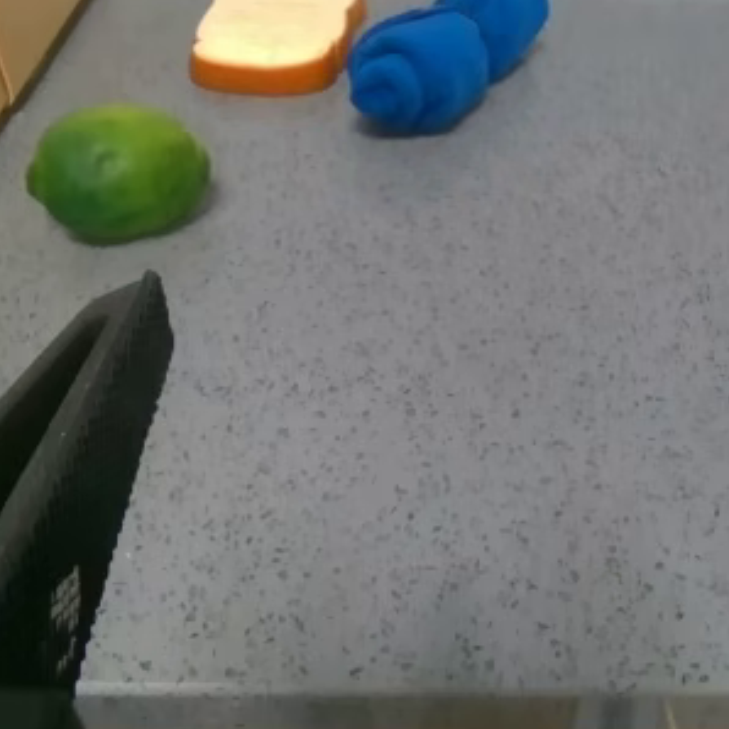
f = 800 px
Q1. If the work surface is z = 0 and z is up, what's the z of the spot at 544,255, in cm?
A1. about 0.0 centimeters

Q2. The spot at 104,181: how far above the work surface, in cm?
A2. about 4.1 centimeters

